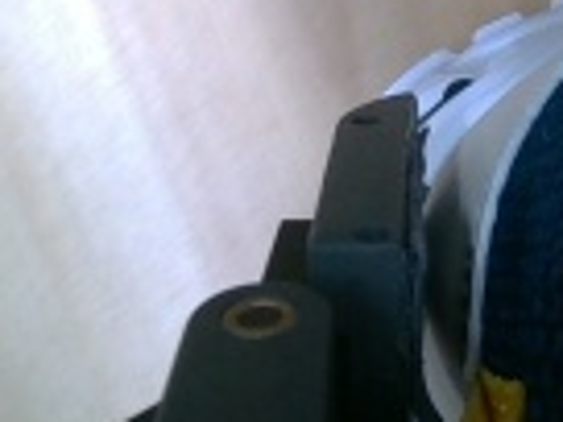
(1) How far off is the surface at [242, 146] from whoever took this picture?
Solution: About 17.4 centimeters from the camera.
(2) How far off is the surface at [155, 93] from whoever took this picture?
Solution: About 17.5 centimeters from the camera.
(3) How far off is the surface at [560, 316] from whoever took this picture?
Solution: About 6.9 centimeters from the camera.
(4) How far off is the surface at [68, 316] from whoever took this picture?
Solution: About 18.2 centimeters from the camera.
